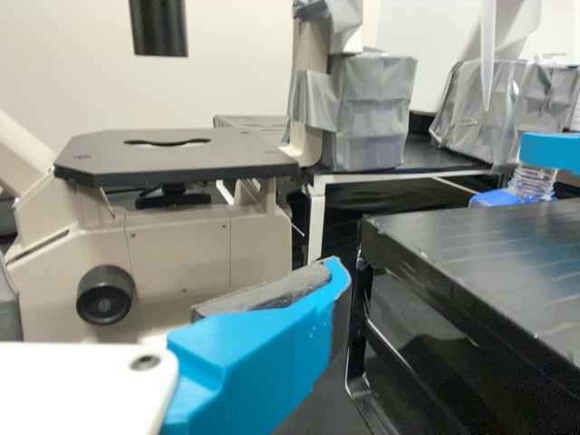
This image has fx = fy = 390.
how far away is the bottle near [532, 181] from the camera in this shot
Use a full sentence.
The distance between the lens and the bottle near [532, 181] is 37.2 centimetres.
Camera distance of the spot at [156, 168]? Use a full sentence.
The spot at [156, 168] sits 30.2 centimetres from the camera.
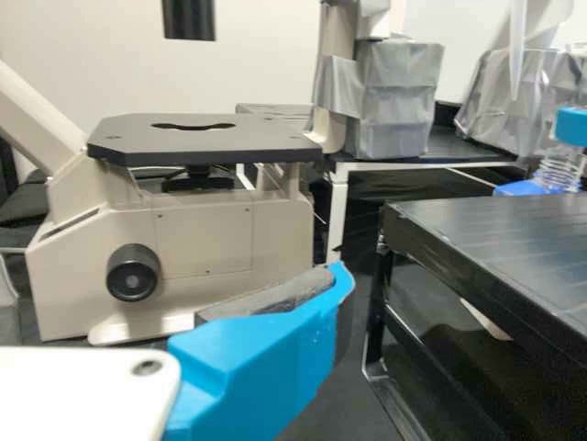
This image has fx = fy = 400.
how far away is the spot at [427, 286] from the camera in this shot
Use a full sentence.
The distance between the lens and the spot at [427, 286] is 47.8 centimetres.
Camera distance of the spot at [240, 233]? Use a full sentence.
The spot at [240, 233] sits 38.5 centimetres from the camera.
